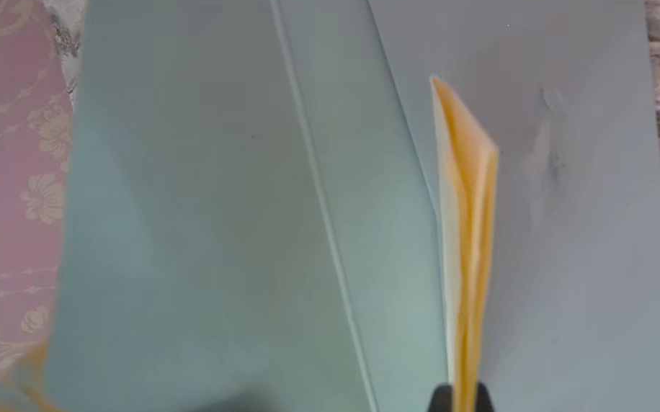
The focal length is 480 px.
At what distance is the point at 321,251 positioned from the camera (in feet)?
0.386

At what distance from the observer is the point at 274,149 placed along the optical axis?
0.363 ft

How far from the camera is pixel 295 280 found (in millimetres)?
118

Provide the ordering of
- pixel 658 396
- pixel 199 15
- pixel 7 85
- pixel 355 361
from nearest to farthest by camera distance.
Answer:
1. pixel 199 15
2. pixel 355 361
3. pixel 658 396
4. pixel 7 85

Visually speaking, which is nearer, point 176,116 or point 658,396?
point 176,116

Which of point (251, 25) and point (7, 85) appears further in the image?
point (7, 85)

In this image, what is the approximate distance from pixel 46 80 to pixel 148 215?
1.868 feet

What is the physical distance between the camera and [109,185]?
0.348 ft

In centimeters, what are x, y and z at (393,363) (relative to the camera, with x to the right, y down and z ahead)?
(1.7, 3.6, 12.8)

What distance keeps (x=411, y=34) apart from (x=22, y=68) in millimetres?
583

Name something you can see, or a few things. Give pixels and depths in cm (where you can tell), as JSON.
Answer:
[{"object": "letter paper", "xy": [470, 222]}, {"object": "grey-blue envelope", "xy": [359, 50], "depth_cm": 10.9}]

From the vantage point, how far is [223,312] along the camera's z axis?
117 mm

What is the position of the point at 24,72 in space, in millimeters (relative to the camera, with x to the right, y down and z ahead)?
(-305, -135, 586)

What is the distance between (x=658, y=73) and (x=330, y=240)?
0.120 meters

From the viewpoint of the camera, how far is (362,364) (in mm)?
126

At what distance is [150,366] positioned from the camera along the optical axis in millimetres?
116

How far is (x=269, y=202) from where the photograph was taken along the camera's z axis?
0.371ft
